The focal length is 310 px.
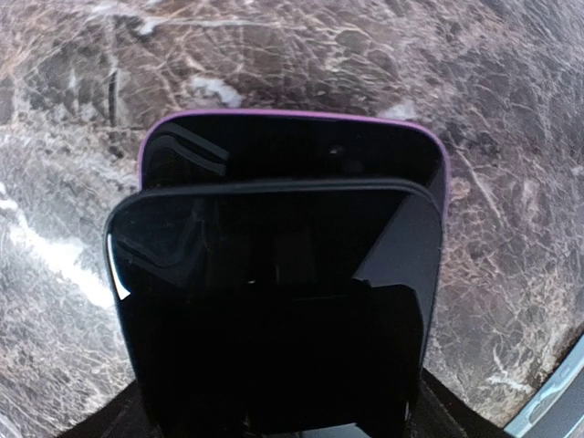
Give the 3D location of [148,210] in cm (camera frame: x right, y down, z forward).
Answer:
(-3.2, -0.2, 6.9)

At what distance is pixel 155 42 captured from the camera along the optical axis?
0.248 feet

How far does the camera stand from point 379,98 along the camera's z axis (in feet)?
0.27

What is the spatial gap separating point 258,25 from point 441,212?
7.9 cm

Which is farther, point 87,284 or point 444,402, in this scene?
point 87,284

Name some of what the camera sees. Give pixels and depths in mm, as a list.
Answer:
- purple case (273, 150): 81 mm
- black phone (273, 273): 76 mm

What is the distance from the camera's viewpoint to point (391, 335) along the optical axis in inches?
3.10

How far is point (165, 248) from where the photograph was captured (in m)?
0.07

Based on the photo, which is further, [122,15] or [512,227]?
[512,227]

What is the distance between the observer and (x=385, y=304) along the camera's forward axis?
78 millimetres

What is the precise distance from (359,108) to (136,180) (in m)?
0.07

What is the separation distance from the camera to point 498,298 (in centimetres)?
10.0

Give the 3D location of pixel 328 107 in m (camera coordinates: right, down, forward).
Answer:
(0.012, -0.031, 0.083)

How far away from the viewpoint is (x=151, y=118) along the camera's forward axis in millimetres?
80

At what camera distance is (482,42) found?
0.08 metres

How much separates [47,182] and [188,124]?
52mm

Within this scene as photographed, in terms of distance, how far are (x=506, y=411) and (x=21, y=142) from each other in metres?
0.25
